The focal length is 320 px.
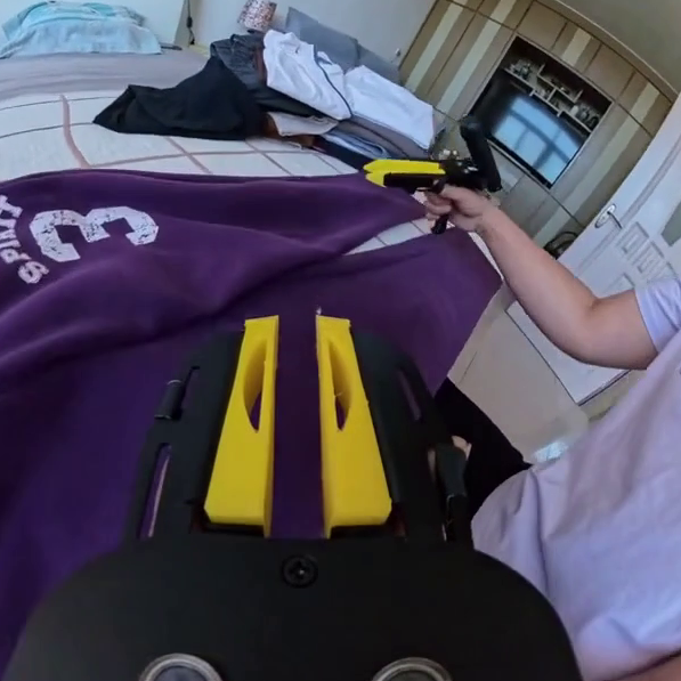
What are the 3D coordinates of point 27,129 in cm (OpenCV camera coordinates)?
(-56.5, -39.9, 31.9)

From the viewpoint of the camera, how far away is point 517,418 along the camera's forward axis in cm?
180.2

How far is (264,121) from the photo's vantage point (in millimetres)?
646

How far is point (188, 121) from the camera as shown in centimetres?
55.3

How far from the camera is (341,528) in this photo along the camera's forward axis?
2.52 inches

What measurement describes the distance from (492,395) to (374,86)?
163.4 centimetres

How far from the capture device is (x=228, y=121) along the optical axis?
1.940 ft

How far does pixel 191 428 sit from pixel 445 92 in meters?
4.542

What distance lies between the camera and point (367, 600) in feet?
0.149

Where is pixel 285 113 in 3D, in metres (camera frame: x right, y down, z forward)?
(-0.117, -0.570, 0.677)

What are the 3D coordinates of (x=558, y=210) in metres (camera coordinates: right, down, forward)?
(2.570, -1.421, 3.102)

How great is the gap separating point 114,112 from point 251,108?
318 mm

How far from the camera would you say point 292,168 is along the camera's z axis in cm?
64.5

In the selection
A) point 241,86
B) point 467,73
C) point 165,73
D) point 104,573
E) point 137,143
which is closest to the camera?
point 104,573

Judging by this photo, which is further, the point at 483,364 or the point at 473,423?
the point at 483,364

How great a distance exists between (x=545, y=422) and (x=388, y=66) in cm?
380.4

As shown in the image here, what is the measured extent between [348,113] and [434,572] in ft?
2.941

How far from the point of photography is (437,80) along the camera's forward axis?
312.1 centimetres

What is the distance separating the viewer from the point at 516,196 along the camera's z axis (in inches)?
132.04

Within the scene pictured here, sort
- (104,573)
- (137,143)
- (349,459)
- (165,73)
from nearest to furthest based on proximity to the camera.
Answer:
(104,573) → (349,459) → (137,143) → (165,73)

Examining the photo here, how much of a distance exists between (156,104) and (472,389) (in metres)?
1.808

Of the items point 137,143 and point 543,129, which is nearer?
point 137,143

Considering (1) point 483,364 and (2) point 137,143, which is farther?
(1) point 483,364
